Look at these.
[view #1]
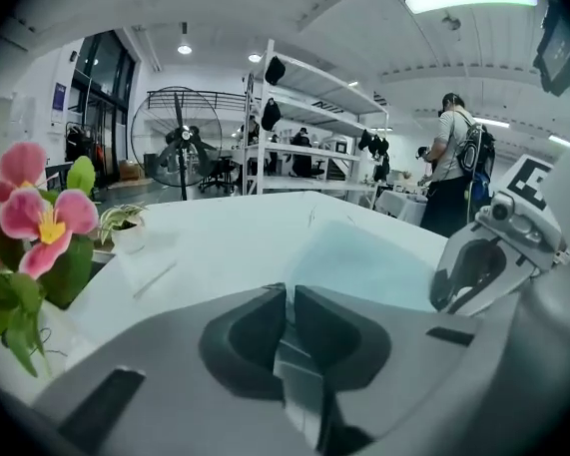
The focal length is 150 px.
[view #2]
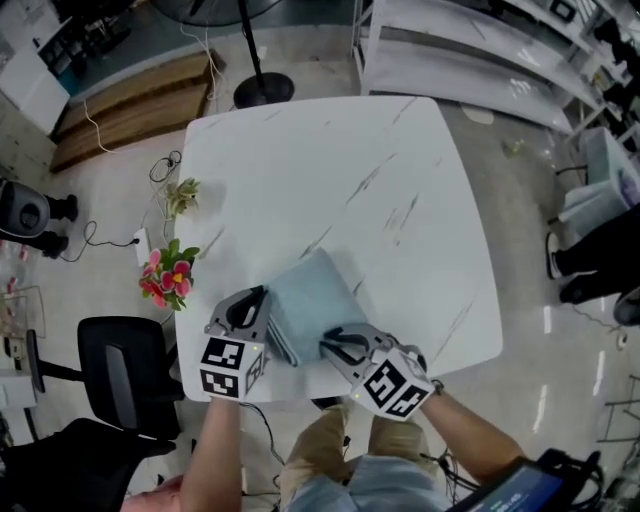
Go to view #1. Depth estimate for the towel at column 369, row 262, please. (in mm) ~219 millimetres
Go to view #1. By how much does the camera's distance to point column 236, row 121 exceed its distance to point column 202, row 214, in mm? ~5245 millimetres
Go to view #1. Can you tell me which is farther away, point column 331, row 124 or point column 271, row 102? point column 331, row 124
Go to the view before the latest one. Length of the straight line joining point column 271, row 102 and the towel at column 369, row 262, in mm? ~1333 millimetres
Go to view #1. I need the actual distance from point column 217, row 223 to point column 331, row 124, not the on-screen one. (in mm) ~1999 millimetres
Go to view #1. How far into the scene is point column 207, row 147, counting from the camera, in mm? ~1101 millimetres
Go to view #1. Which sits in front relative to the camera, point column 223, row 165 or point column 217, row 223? point column 217, row 223
